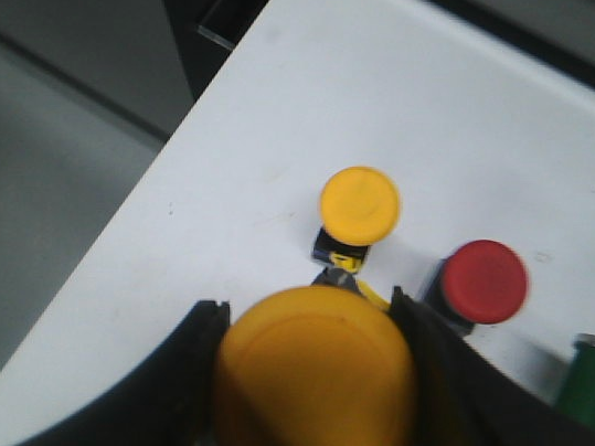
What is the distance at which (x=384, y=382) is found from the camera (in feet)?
0.329

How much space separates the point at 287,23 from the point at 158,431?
32.0cm

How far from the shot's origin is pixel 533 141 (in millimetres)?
332

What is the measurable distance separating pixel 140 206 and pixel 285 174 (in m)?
0.086

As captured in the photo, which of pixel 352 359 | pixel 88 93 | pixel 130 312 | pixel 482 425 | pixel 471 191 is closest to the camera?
pixel 482 425

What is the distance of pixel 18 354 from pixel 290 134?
194 mm

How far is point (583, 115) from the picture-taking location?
33.7 centimetres

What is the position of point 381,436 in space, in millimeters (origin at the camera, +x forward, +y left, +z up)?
(98, -15, -38)

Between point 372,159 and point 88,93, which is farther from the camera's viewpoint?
point 88,93

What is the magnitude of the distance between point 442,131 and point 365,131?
0.155ft

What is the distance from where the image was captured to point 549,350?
0.980 feet

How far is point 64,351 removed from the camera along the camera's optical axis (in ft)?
0.973

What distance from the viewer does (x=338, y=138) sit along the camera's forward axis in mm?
331

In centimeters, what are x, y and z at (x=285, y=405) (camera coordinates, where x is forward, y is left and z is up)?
(9.9, 0.2, -3.3)

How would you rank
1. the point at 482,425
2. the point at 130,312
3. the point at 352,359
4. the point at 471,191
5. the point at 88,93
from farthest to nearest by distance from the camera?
the point at 88,93
the point at 471,191
the point at 130,312
the point at 352,359
the point at 482,425

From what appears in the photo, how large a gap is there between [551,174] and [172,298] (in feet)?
0.772

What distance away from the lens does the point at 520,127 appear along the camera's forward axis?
334mm

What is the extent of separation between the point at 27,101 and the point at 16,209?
226 mm

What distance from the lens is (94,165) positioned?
1084 mm

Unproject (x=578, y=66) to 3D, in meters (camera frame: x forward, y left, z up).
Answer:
(0.344, -0.180, 0.100)

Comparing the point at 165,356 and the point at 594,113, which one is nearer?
the point at 165,356

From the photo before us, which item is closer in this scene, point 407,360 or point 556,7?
point 407,360

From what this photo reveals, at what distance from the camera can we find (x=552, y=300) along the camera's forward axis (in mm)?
306
